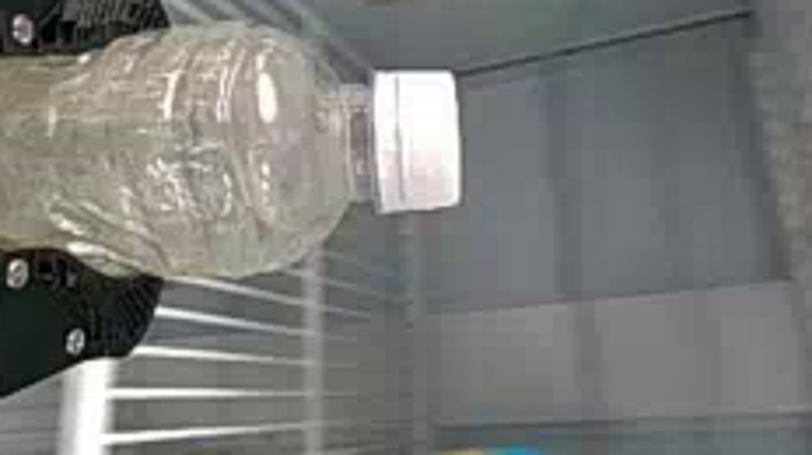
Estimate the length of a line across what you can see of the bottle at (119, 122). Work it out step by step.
Actual size ~ 4.6 cm
Edges: (119, 40), (119, 271)
Size in pixels = 271 - 40 = 231 px
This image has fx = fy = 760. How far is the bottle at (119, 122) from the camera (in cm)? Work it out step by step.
Depth = focal length * actual size / size in pixels = 760 * 4.6 / 231 = 15.1 cm
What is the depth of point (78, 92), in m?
0.142
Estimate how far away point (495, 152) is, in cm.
62.0
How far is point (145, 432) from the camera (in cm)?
31.3
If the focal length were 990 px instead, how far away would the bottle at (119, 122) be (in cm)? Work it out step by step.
Depth = focal length * actual size / size in pixels = 990 * 4.6 / 231 = 19.7 cm
